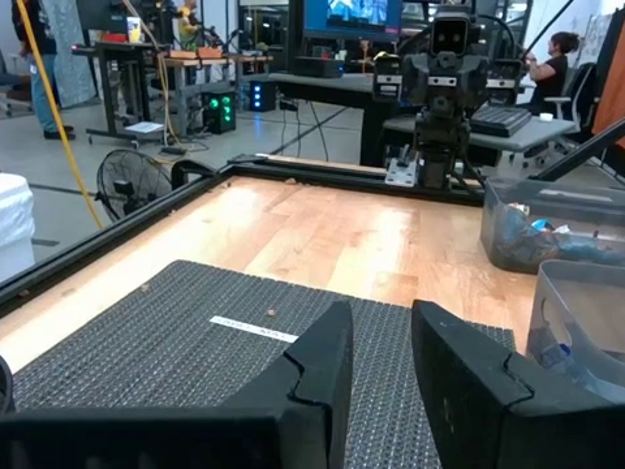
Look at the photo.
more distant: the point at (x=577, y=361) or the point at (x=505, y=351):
the point at (x=577, y=361)
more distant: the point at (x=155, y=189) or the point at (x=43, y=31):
the point at (x=43, y=31)
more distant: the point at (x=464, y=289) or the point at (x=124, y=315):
the point at (x=464, y=289)
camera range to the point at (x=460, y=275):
470 millimetres
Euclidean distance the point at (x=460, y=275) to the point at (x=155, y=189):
1645 millimetres
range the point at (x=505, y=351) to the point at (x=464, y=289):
394 millimetres
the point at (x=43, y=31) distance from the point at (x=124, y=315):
4186 millimetres
